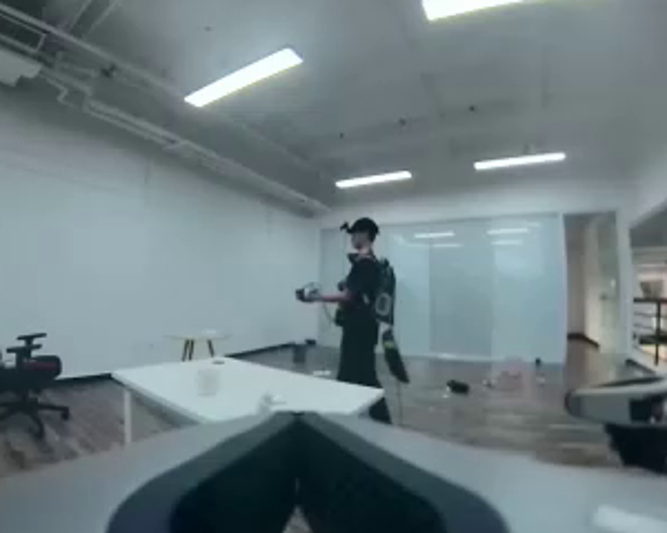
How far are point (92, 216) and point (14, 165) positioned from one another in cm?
88.4

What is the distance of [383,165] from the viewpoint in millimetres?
5698

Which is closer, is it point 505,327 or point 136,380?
point 136,380

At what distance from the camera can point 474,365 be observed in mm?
4609

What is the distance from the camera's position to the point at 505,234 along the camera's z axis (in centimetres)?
487.6

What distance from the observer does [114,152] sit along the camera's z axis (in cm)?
296.3

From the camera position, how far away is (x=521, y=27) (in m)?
2.62

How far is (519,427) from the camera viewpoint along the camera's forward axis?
2.41 m

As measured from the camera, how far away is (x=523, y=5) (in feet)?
7.71

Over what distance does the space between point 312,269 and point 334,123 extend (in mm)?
2709

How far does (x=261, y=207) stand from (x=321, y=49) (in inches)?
101.31

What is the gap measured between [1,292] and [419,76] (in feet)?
15.49

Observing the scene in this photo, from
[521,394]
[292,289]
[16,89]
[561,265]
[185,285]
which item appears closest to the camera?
[16,89]

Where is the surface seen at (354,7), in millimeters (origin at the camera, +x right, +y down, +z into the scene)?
(239, -2242, 2497)

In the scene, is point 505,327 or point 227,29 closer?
point 227,29

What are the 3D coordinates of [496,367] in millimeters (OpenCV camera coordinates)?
(2251, 1381, 4391)

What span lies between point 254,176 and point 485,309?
3851 millimetres

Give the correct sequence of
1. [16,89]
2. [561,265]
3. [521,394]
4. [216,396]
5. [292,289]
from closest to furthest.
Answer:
[216,396], [16,89], [521,394], [561,265], [292,289]

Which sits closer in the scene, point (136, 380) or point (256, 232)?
point (136, 380)

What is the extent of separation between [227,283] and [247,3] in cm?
333.2

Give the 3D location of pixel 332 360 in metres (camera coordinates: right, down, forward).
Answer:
(-0.002, 1.373, 4.810)

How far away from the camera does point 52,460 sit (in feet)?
4.49

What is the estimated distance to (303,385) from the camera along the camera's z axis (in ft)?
3.92
